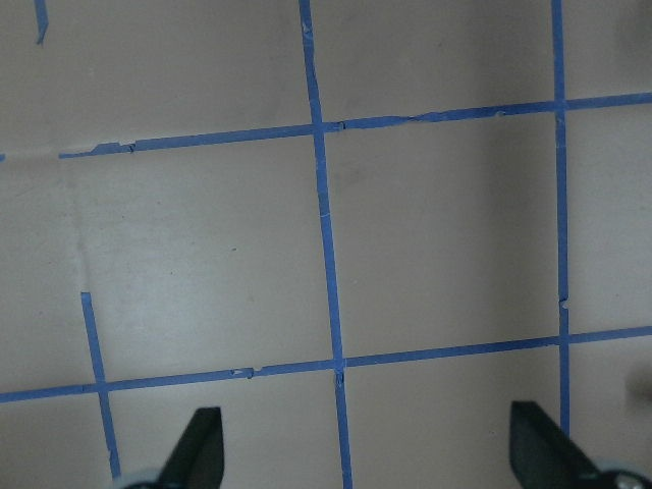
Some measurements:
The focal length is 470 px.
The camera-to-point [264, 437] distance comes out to 505 millimetres.
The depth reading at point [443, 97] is 458 millimetres.
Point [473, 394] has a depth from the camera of 505 millimetres.
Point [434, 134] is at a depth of 463 millimetres.
